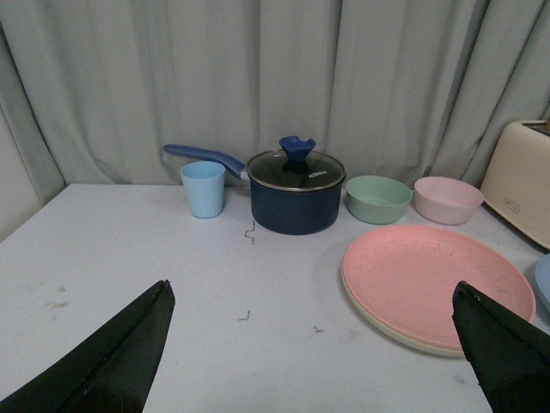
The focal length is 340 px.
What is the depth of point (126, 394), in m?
0.08
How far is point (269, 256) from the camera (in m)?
0.53
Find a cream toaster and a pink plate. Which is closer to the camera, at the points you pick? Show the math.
Cream toaster: pixel (516, 181), depth ≈ 58.6 cm
Pink plate: pixel (401, 270), depth ≈ 48.7 cm
Depths: 48.7 < 58.6
Closer to the camera: pink plate
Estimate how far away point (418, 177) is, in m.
0.69
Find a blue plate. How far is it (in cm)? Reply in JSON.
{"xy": [543, 266], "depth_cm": 50.5}
